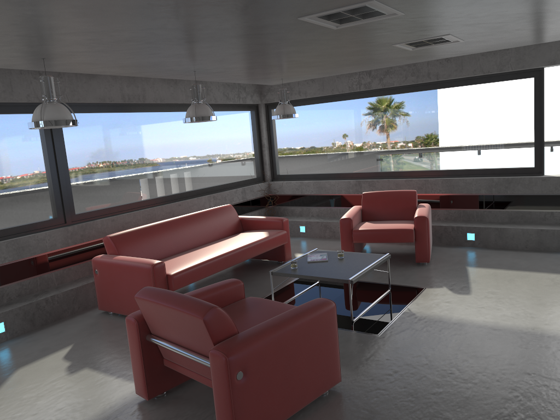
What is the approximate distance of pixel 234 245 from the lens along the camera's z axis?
6116 mm

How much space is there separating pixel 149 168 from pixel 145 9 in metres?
4.51

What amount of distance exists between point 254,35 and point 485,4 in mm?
1699

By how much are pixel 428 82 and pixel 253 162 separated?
3.46 m

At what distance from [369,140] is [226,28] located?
520 centimetres

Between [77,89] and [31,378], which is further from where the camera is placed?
[77,89]

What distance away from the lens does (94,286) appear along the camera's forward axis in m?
5.87

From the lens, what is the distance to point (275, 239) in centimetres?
663

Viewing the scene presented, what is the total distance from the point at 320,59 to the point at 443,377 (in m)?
3.52

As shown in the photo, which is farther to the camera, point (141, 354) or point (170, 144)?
point (170, 144)

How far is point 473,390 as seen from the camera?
3.36 meters

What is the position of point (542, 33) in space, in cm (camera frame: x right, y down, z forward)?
(266, -179, 492)

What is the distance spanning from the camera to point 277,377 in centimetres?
302

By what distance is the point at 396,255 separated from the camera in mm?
7004

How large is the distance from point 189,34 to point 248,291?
3.29 m

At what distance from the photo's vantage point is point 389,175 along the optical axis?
8165 mm

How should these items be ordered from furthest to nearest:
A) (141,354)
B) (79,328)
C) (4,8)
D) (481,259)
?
(481,259) > (79,328) > (141,354) > (4,8)

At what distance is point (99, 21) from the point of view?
2996 millimetres

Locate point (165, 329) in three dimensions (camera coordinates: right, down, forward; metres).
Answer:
(-0.78, 0.81, 3.29)

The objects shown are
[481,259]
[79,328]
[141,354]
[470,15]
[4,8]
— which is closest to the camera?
[4,8]

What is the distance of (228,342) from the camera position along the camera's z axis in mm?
2864

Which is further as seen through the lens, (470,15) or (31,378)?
(31,378)

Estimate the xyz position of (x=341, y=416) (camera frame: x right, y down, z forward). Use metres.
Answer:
(0.40, 1.36, 3.19)
